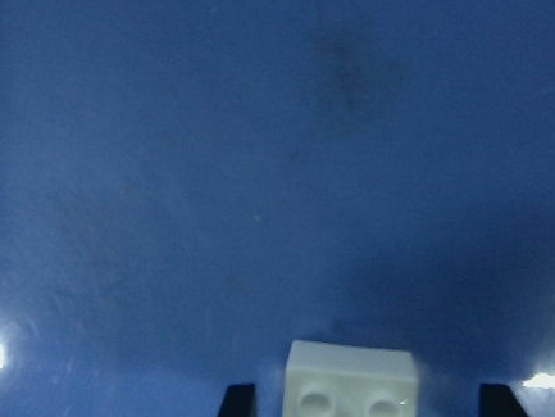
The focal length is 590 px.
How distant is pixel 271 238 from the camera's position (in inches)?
6.42

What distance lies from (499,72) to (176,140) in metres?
0.088

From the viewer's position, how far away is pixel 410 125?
155 mm

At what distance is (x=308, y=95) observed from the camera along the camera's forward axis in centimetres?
15.7

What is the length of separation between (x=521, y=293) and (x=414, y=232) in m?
0.033

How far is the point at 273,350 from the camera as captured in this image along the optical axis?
16.7 centimetres

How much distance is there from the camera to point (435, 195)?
0.512 feet

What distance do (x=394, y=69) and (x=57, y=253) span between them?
0.105 m

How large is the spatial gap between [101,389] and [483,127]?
0.422 ft

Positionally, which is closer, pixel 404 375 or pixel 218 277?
pixel 404 375

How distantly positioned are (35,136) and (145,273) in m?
0.048

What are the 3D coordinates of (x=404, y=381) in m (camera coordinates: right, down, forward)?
(0.031, 0.042, 0.142)

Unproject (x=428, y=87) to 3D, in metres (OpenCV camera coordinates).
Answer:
(0.040, -0.032, 0.153)

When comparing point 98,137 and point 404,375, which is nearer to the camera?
point 404,375

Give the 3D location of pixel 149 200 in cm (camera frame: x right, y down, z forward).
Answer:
(-3.5, -0.2, 16.6)

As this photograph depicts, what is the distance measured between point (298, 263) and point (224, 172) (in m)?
0.032

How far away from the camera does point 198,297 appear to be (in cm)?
16.8

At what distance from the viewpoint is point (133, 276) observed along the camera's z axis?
169 millimetres

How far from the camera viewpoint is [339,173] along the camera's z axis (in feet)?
0.520

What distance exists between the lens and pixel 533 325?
157mm

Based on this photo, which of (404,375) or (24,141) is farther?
(24,141)
